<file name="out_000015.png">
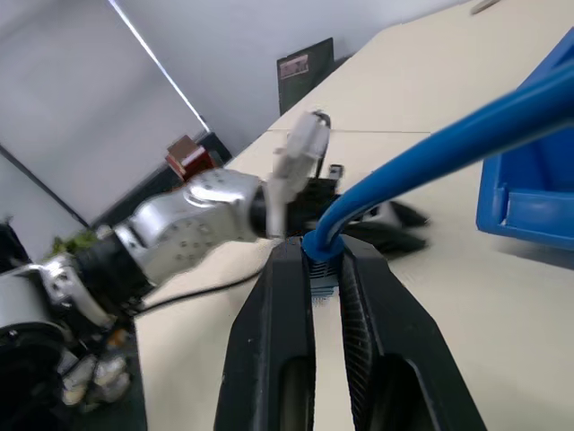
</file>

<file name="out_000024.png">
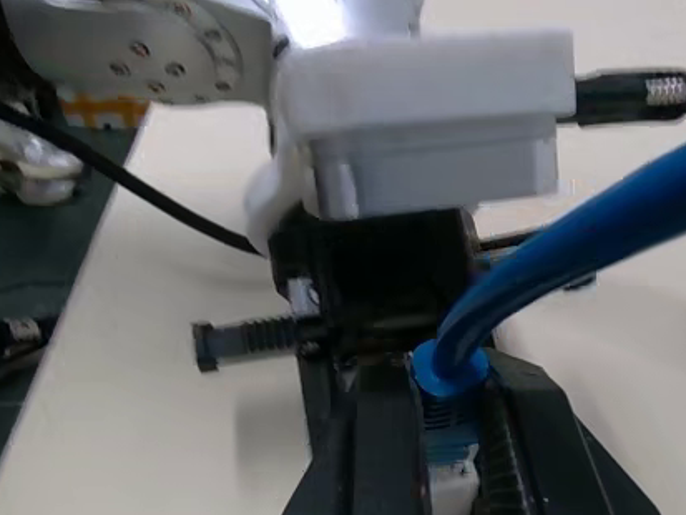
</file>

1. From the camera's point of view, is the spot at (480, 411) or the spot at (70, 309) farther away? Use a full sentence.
Seen from the camera, of the spot at (70, 309) and the spot at (480, 411) the further one is the spot at (70, 309).
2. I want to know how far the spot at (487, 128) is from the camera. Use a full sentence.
The estimated depth of the spot at (487, 128) from the camera is 11.1cm.
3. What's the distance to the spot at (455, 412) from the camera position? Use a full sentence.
The camera sees the spot at (455, 412) at a depth of 8.6cm.
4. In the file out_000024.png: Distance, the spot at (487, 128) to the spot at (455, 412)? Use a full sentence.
The real-world distance between the spot at (487, 128) and the spot at (455, 412) is approximately 5.0cm.
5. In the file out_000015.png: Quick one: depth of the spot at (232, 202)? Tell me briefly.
From the lens, the spot at (232, 202) is about 30.0cm away.
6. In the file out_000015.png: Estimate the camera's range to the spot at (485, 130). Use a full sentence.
Looking through the camera, the spot at (485, 130) is about 4.8cm away.
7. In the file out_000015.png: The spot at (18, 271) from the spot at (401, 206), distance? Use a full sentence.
The spot at (401, 206) lies at a distance from the spot at (18, 271) of about 32.1cm.
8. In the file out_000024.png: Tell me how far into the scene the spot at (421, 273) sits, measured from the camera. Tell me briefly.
Measured from the camera, the spot at (421, 273) is 15.6cm away.
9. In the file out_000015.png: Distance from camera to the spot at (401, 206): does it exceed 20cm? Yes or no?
yes
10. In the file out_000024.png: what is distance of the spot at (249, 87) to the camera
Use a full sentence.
The distance from the camera to the spot at (249, 87) is 20.3cm.
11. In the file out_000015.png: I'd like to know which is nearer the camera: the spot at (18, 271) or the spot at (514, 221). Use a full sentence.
Measured from the camera, the closer of the spot at (18, 271) and the spot at (514, 221) is the spot at (514, 221).
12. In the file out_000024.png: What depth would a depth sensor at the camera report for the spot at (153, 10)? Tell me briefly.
The spot at (153, 10) lies at roughly 18.4cm from the camera.
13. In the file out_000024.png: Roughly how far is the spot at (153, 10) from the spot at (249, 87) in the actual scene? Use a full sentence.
Measured in 3D, the distance from the spot at (153, 10) to the spot at (249, 87) is 3.4cm.
